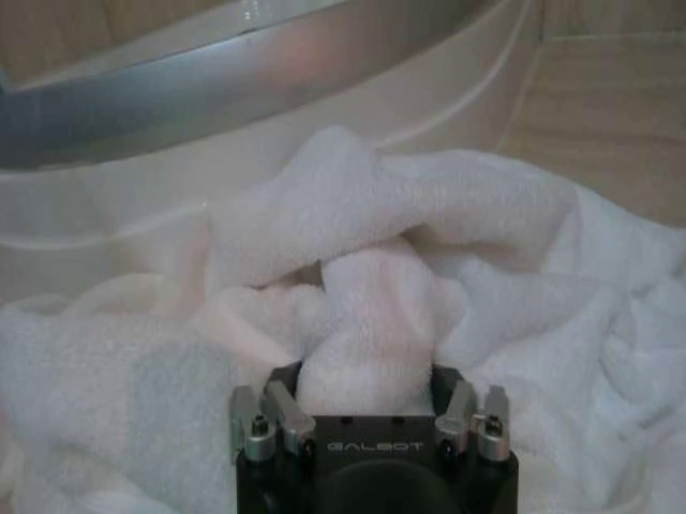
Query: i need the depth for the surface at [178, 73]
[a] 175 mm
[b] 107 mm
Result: a
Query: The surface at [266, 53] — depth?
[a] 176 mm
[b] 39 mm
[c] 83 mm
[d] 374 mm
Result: a
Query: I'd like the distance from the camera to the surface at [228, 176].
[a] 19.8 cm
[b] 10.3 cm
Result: a
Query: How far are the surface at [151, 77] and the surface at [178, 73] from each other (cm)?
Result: 1.4 cm
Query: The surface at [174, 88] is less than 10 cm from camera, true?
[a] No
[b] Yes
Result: a
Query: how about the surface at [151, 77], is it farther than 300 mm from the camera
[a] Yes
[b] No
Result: b
